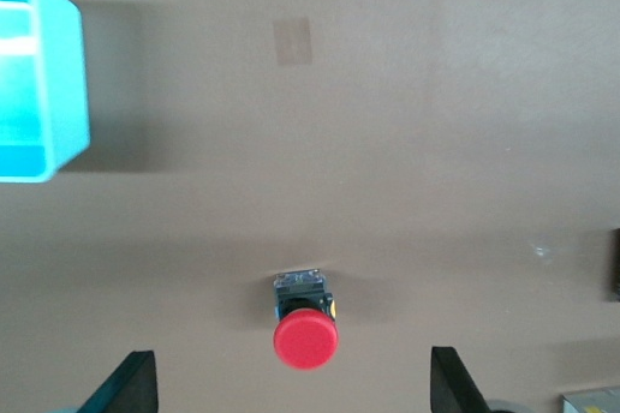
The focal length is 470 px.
Q1. How much jaw opening does the red cap at column 306, row 334 require?
(1) 3.7 centimeters
(2) 2.6 centimeters
A1. (1)

Q2. So how far away from us is the red cap at column 306, row 334 in this picture?
(1) 27.6 centimeters
(2) 13.1 centimeters
A2. (1)

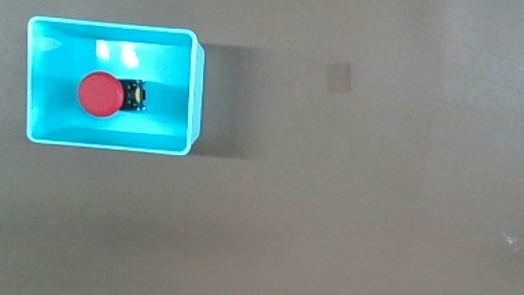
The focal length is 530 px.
Q3. How much jaw opening does the red button at column 102, row 96 require?
(1) 1.8 centimeters
(2) 3.7 centimeters
A3. (2)

Q4. So how far away from us is the blue bin at column 69, row 50 in this picture?
(1) 105.7 centimeters
(2) 24.8 centimeters
(3) 12.0 centimeters
(4) 51.2 centimeters
A4. (4)

